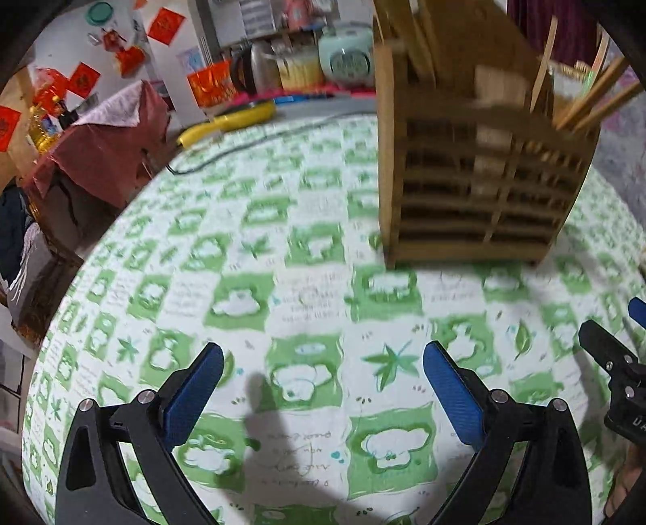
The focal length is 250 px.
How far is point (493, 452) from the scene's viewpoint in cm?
4.2

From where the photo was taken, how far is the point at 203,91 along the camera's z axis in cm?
130.3

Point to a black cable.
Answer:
(259,141)

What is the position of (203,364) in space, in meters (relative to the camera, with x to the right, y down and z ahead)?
(-0.050, 0.037, 0.090)

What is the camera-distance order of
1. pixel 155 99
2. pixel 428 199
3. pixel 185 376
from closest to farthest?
pixel 185 376 → pixel 428 199 → pixel 155 99

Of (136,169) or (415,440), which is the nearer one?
(415,440)

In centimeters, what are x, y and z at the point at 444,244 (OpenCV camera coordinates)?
(7.6, -1.9, 14.5)

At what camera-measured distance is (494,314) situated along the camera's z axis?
13.4 cm

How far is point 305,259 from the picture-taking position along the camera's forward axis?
0.178m

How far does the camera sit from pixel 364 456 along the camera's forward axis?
95mm

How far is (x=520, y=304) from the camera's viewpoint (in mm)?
134

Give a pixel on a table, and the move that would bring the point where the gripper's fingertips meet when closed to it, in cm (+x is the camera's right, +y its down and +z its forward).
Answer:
[307,250], offset (-1.2, -5.2, 5.2)

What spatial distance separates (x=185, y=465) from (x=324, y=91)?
0.875 meters

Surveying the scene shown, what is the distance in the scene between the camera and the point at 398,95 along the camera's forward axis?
83mm

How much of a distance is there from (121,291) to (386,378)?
0.776 feet

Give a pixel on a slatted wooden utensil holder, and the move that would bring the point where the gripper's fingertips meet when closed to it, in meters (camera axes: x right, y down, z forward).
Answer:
(477, 178), offset (0.082, -0.086, -0.023)

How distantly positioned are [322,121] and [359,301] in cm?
38.1

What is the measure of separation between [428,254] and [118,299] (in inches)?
10.39

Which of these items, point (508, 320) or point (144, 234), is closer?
point (508, 320)

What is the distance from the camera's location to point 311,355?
132 millimetres
